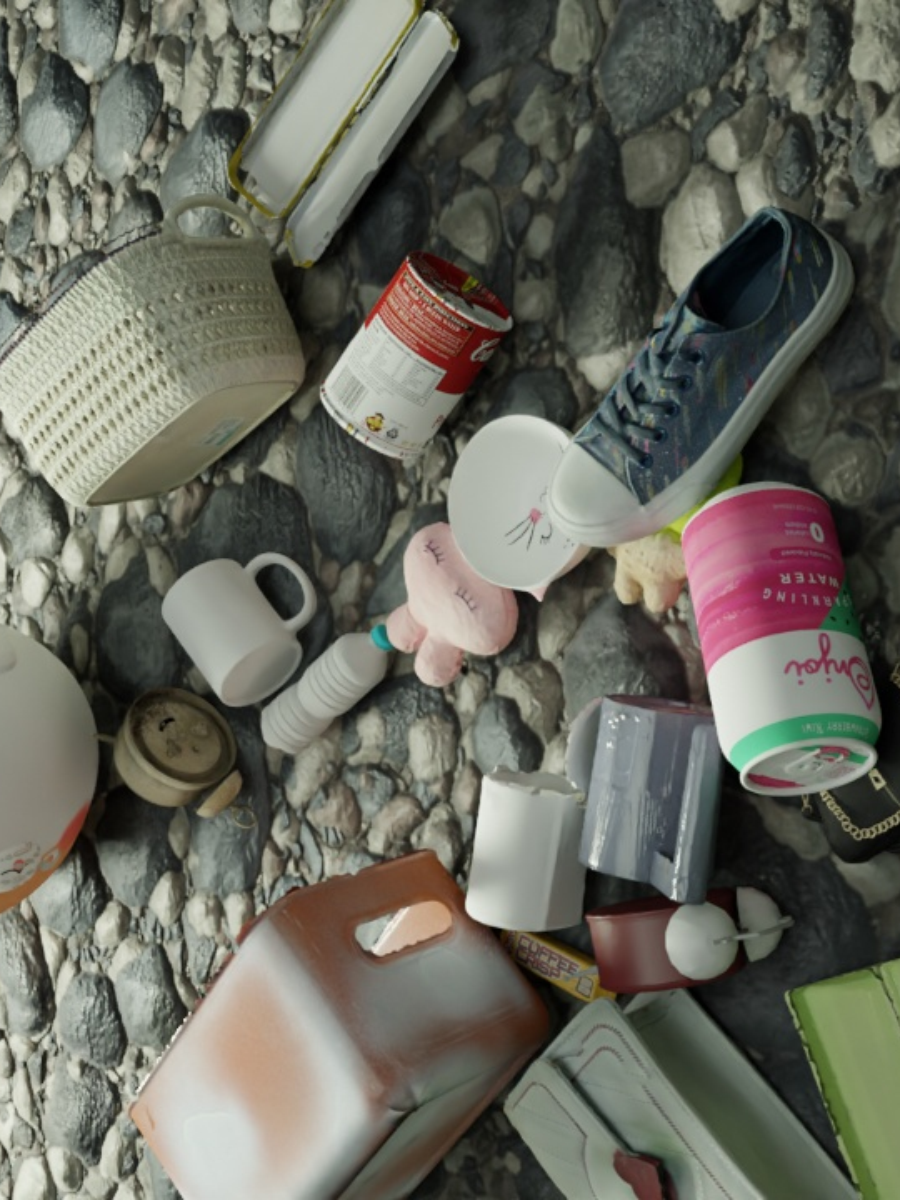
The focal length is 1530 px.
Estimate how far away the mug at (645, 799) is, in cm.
92.6
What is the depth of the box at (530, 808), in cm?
100.3
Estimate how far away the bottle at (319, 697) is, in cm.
114.1
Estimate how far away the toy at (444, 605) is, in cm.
106.8
